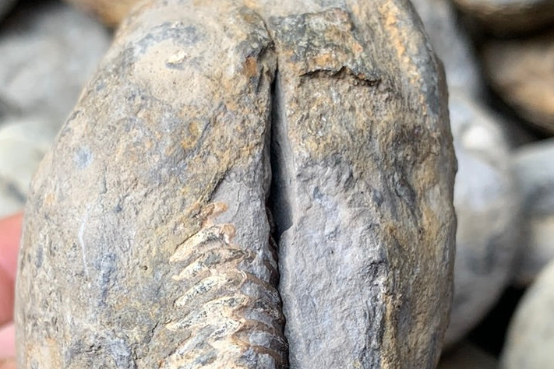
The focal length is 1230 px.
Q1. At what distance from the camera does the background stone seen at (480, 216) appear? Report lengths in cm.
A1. 23.7

